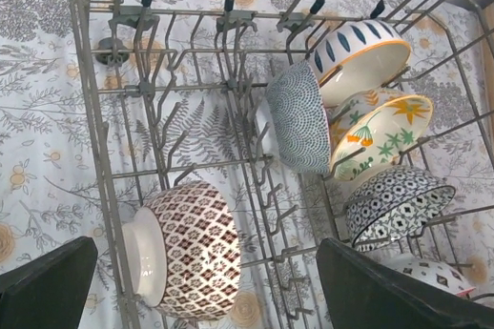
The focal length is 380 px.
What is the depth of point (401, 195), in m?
0.339
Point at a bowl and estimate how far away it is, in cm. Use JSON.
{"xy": [400, 198], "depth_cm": 33.8}
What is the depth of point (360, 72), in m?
0.394
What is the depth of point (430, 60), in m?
0.593
